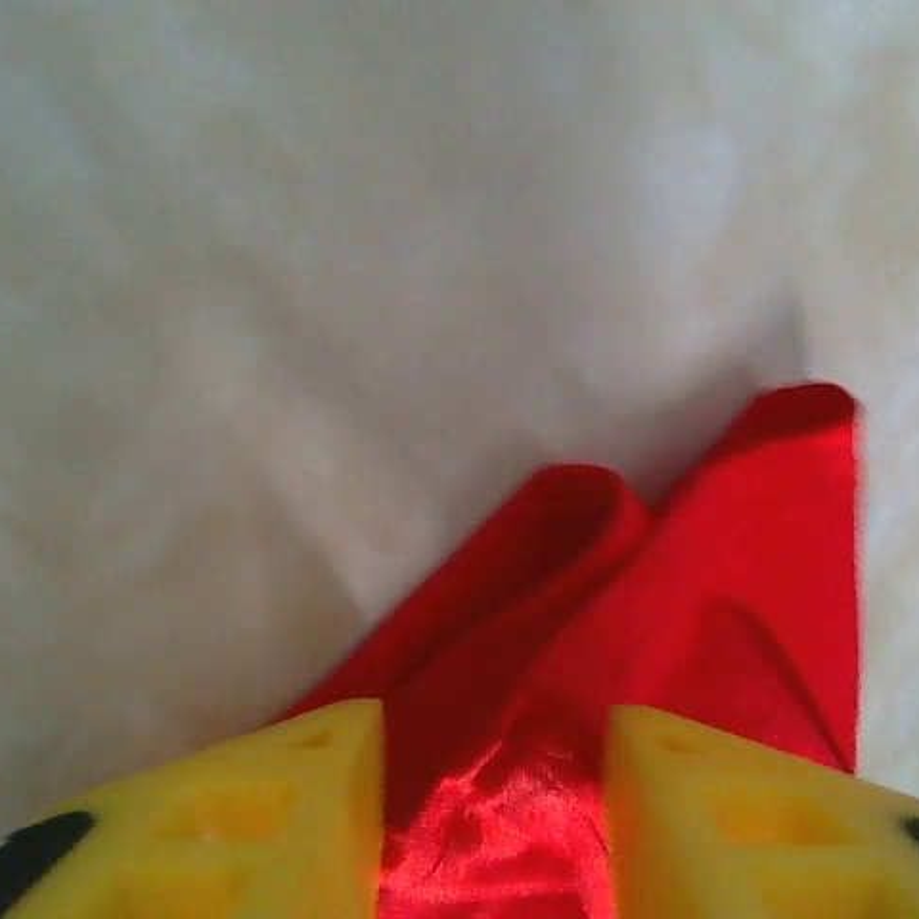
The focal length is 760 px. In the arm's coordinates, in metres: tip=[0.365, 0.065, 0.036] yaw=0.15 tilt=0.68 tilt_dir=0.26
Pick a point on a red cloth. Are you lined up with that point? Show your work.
Red cloth: pixel (707, 611)
Spot straight below the gripper: (495, 740)
Offset right in the picture ~ 0.046 m
Offset up in the picture ~ 0.000 m
Picture right, in the arm's axes = (cos(yaw), sin(yaw)) = (cos(0.15), sin(0.15)) = (0.989, 0.149)
Picture up, in the arm's axes = (-sin(yaw), cos(yaw)) = (-0.149, 0.989)
Move = offset right * picture right + offset up * picture up = 0.046 * (0.989, 0.149) + 0.000 * (-0.149, 0.989) = (0.045, 0.007) m
Target = tip + move = (0.365, 0.065) + (0.045, 0.007) = (0.410, 0.072) m
Length of the move = sqrt(0.045**2 + 0.007**2) = 0.046 m
Lined up (within 0.02 m)? 0.046 >= 0.02, so no
